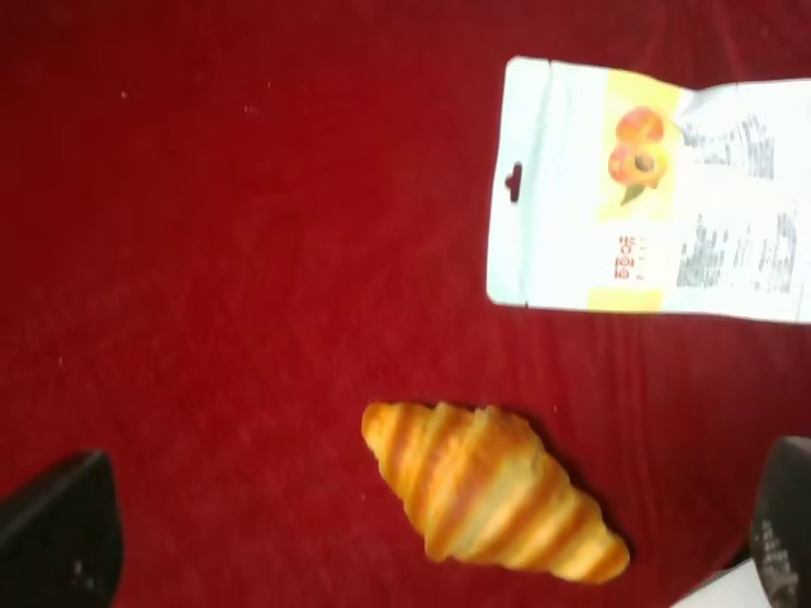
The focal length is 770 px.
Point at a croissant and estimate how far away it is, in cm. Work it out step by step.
Pixel: (493, 487)
Opposite edges: (484, 563), (507, 412)
Size in the image = √((507 - 484)² + (563 - 412)²) = 153 px
Physical size ≈ 7.8 cm
Distance from the camera = focal length × physical size / size in the image = 770 × 7.8 / 153 = 39.3 cm
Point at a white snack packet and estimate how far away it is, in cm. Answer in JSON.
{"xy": [653, 190], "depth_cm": 41.6}
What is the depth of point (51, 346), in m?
0.446
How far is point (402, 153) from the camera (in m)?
0.446
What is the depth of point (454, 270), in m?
0.439
